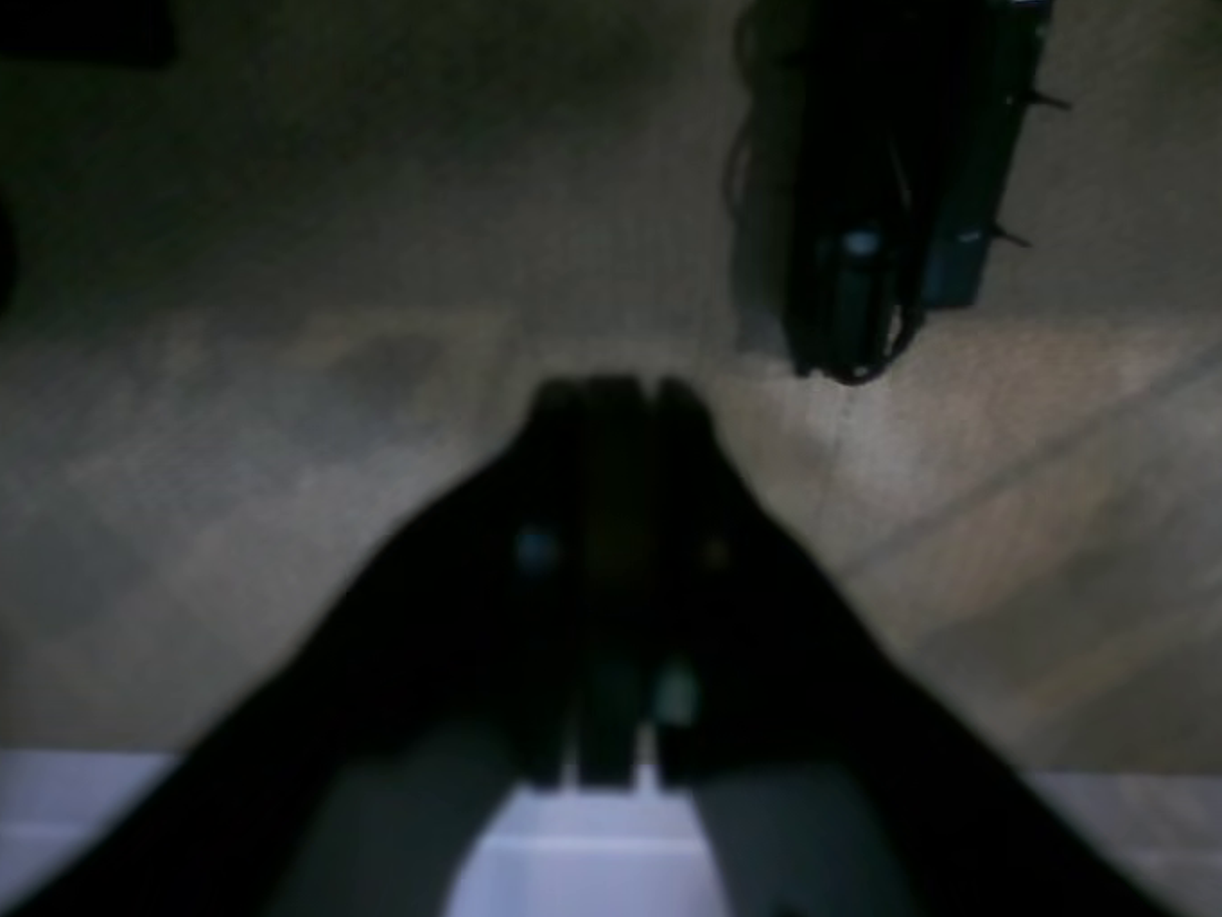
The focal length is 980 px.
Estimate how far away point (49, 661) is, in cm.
103.8
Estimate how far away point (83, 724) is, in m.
1.12
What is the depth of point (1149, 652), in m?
0.97
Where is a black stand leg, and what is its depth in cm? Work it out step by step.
Location: (899, 115)
Opposite edges: (804, 105), (1019, 129)
Size in pixels = √((1019 − 804)² + (129 − 105)²) = 216 px
Physical size ≈ 12.3 cm
Distance from the camera = focal length × physical size / size in pixels = 980 × 12.3 / 216 = 55.8 cm
